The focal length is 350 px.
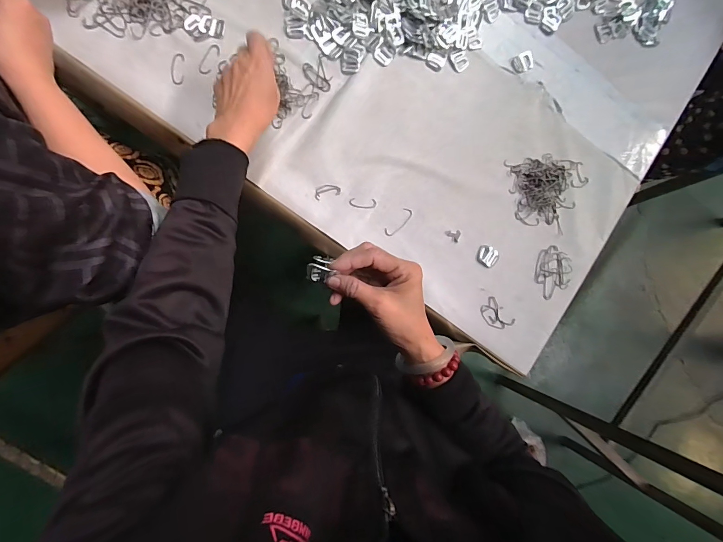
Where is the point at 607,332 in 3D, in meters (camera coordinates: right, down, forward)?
(0.995, 0.247, 1.425)

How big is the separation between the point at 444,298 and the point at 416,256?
7.4 centimetres

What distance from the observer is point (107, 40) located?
1.507 feet

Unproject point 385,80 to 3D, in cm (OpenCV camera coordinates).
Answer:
(3.5, -27.3, 50.6)

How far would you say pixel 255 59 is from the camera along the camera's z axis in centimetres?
38.1

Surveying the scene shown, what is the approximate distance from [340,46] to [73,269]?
0.442 meters

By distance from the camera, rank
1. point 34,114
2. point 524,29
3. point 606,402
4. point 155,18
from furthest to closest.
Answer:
point 606,402
point 524,29
point 155,18
point 34,114

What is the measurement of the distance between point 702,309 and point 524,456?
1.162 m

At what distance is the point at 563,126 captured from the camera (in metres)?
0.540

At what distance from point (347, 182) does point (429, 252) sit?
154mm

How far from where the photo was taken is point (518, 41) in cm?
54.6

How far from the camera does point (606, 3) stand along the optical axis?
55.9 centimetres

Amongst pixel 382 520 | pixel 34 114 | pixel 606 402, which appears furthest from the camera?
pixel 606 402

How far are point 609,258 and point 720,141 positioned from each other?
60.2 centimetres

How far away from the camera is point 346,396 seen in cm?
32.7

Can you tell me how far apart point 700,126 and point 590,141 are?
436 mm

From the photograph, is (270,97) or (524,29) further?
(524,29)

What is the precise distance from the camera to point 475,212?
1.717 ft

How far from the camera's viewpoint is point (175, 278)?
0.986ft

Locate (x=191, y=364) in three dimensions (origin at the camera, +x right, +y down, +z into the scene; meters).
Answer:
(-0.139, 0.076, 0.289)

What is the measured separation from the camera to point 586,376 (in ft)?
4.500

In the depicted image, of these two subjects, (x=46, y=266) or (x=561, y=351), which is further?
(x=561, y=351)

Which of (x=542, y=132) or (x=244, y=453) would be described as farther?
(x=542, y=132)
